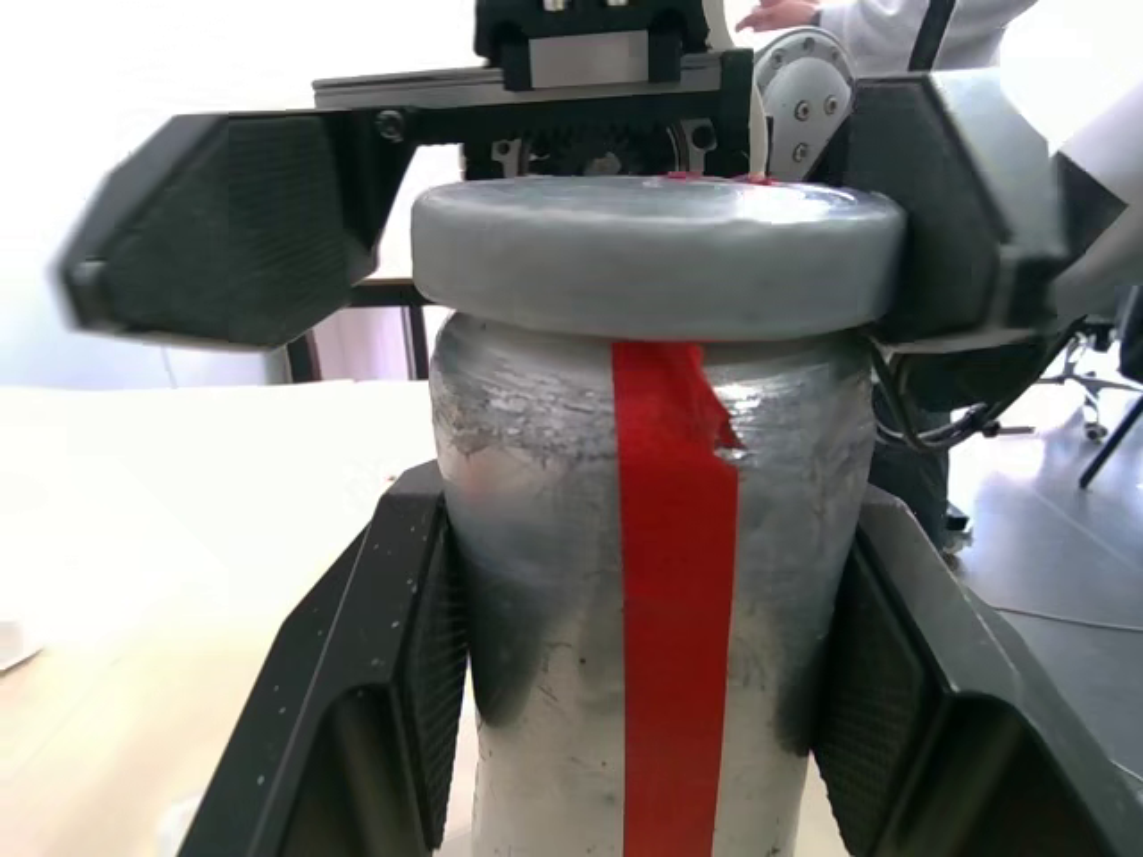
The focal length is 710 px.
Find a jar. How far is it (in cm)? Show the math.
Location: (643, 679)
Edge pixels: (450, 517), (856, 517)
Apparent size = 856 - 450 = 406 px
Actual size ~ 4.0 cm
Distance from the camera = focal length * actual size / apparent size = 710 * 4.0 / 406 = 7.0 cm
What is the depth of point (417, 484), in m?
0.081
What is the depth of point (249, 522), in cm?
43.2
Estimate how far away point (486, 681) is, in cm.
7.9
